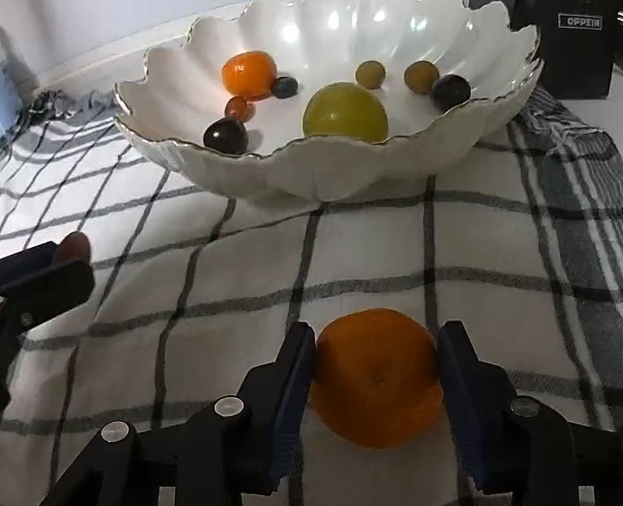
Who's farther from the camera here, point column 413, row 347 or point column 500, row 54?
point column 500, row 54
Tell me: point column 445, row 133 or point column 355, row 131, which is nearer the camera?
point column 445, row 133
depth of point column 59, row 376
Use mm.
174
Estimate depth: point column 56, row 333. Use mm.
193
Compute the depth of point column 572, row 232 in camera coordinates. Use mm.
171
